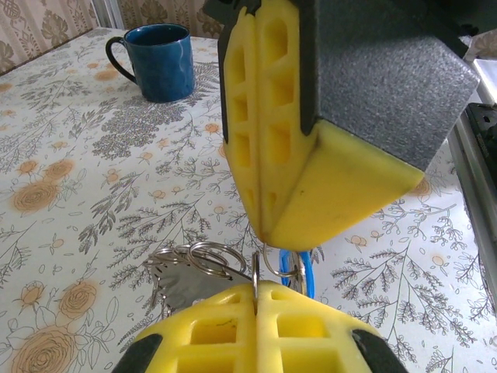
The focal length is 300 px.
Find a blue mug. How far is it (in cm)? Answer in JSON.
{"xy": [159, 48], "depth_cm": 38.3}
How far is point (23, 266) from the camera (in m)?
0.255
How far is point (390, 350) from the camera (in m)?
0.057
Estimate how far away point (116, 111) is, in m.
0.430
